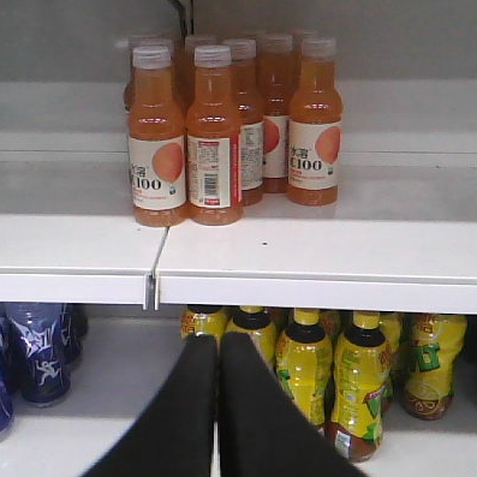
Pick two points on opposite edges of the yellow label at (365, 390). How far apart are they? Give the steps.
Actual size ≈ 5.2 cm
Opposite edges: (337, 387), (382, 392)
Size in pixels = √((382 - 337)² + (392 - 387)²) = 45 px
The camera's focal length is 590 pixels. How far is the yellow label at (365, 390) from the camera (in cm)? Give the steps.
Depth = focal length × actual size / size in pixels = 590 × 5.2 / 45 = 68.2 cm
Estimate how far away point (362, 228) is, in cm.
67.4
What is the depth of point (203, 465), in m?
0.073
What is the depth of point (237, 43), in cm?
67.3
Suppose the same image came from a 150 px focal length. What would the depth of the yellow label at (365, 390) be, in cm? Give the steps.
Depth = focal length × actual size / size in pixels = 150 × 5.2 / 45 = 17.3 cm
